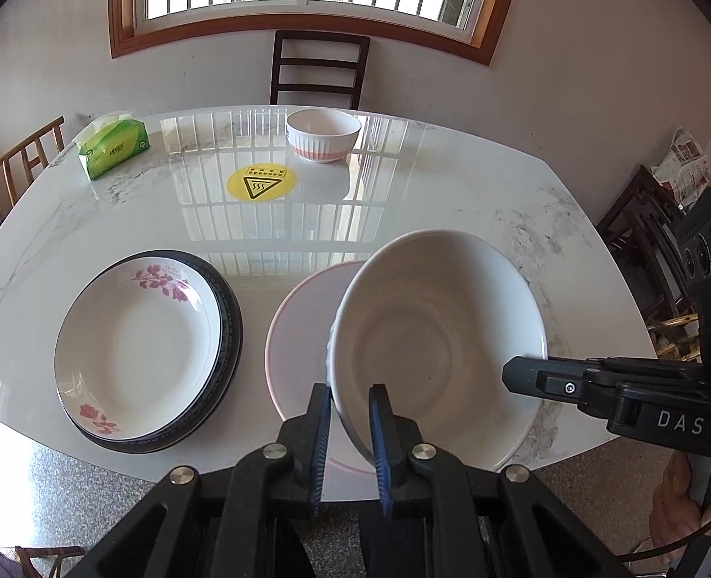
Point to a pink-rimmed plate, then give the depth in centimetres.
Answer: (299,325), 18.7 centimetres
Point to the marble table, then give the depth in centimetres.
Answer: (453,206), 43.1 centimetres
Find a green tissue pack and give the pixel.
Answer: (113,148)
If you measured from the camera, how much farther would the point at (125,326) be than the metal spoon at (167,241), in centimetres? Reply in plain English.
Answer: This image doesn't seem to have a metal spoon in it.
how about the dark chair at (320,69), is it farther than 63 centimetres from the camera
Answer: Yes
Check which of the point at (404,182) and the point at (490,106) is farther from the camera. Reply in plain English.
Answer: the point at (490,106)
